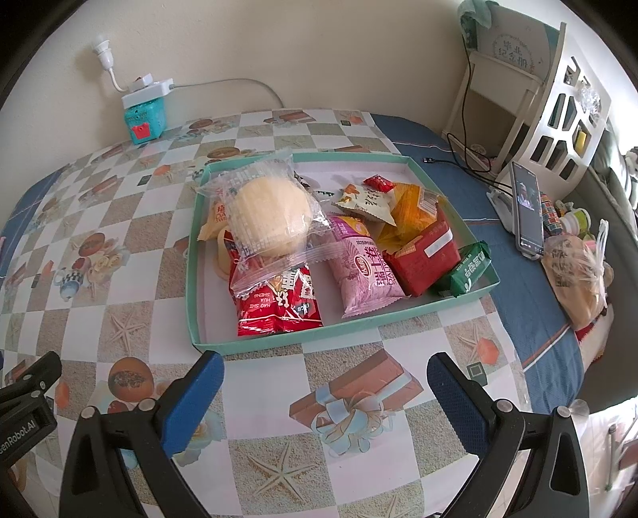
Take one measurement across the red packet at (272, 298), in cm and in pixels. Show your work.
Physical span ≈ 3.6 cm
Edges: (268, 280), (280, 332)
Span in pixels = √((280 - 268)² + (332 - 280)²) = 53 px
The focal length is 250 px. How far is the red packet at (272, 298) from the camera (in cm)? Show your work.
Depth = focal length · physical span / span in pixels = 250 · 3.6 / 53 = 17.0 cm
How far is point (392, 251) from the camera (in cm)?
23.8
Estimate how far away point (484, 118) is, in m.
0.50
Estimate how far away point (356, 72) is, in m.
0.41
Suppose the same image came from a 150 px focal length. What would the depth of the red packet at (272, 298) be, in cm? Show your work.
Depth = focal length · physical span / span in pixels = 150 · 3.6 / 53 = 10.2 cm
